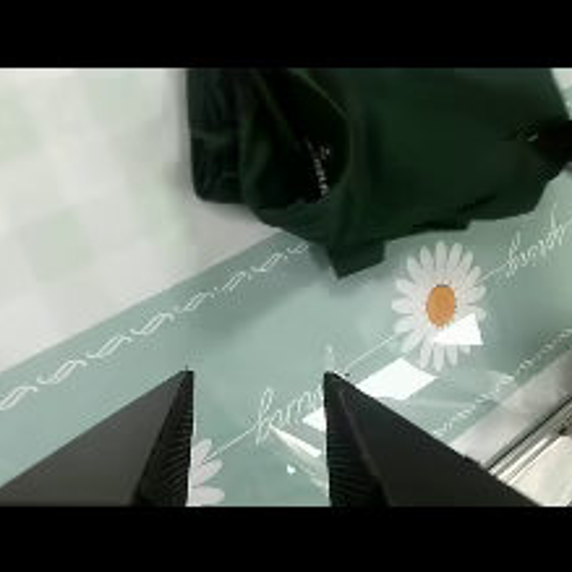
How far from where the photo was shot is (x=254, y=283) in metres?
0.48

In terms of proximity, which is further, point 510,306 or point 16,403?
point 510,306

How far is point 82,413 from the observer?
16.45 inches

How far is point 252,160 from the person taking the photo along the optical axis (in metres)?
0.45

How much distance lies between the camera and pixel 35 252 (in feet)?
1.29

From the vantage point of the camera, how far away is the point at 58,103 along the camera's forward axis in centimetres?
39.5

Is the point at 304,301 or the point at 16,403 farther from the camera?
the point at 304,301

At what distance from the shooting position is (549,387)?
0.67 m

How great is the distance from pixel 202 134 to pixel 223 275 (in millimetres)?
102

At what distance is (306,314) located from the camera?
506mm

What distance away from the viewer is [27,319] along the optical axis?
395 millimetres

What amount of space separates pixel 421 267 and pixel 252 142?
0.21m

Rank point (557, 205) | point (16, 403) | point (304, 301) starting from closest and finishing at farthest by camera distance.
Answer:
point (16, 403), point (304, 301), point (557, 205)

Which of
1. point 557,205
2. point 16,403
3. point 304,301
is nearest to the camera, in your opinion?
point 16,403

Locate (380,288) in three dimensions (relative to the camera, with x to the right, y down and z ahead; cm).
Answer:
(8.1, 0.2, 54.5)

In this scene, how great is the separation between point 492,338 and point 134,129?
1.302 ft

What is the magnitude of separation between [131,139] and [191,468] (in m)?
0.24

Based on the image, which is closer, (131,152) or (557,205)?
(131,152)

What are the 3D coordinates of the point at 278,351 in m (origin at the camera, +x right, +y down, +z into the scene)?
(-0.006, 0.052, 0.494)

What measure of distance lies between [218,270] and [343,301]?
0.12 meters

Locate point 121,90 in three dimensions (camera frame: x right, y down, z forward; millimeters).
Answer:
(-109, -130, 415)

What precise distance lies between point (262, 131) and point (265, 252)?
9.0 cm

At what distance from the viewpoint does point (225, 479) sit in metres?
0.48
